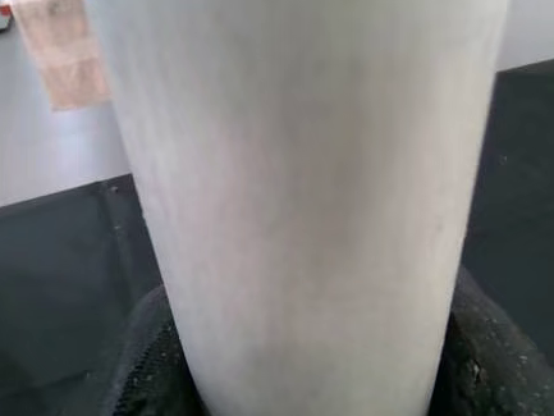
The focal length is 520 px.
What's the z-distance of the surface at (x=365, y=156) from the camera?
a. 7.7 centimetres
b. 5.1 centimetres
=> b
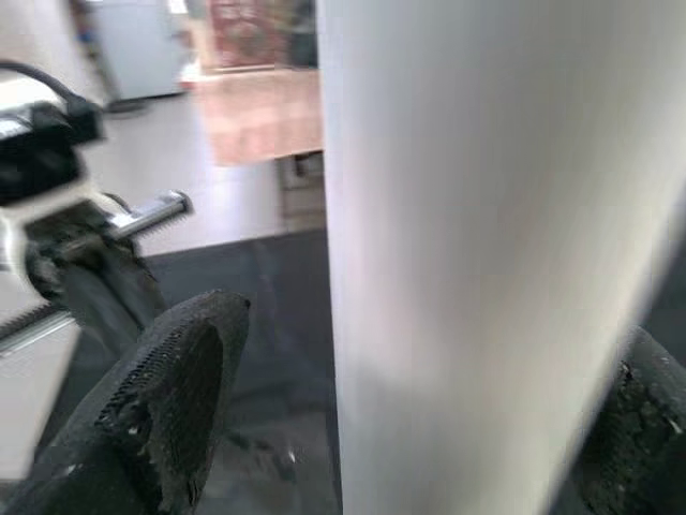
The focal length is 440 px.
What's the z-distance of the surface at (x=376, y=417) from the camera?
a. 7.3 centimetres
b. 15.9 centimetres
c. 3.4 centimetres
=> a
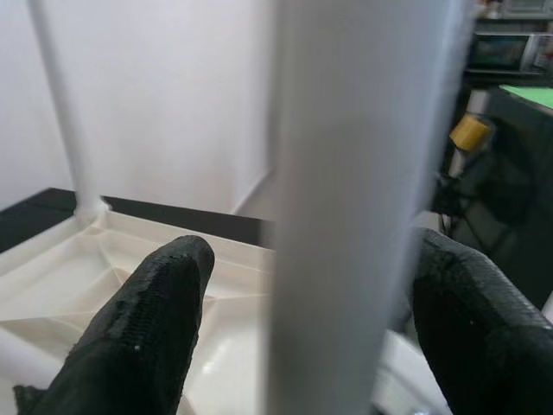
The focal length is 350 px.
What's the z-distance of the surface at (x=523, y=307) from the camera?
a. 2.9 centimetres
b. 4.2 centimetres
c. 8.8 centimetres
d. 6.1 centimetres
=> d
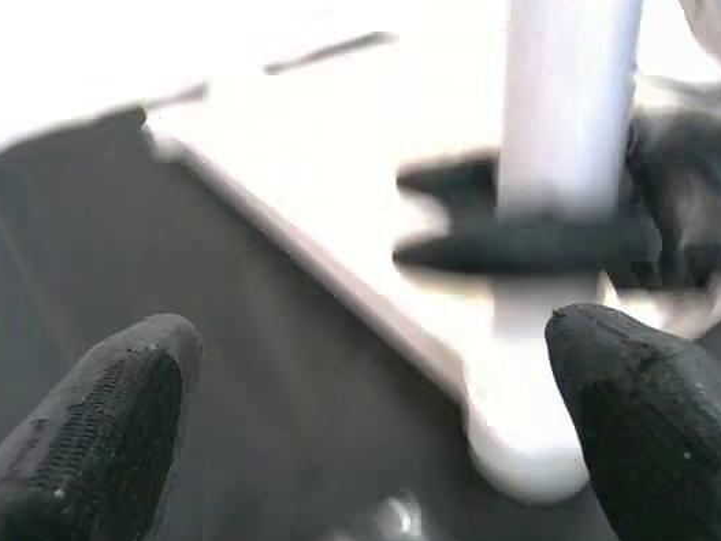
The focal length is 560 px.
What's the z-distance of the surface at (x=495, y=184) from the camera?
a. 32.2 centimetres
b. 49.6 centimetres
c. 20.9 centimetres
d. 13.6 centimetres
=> c
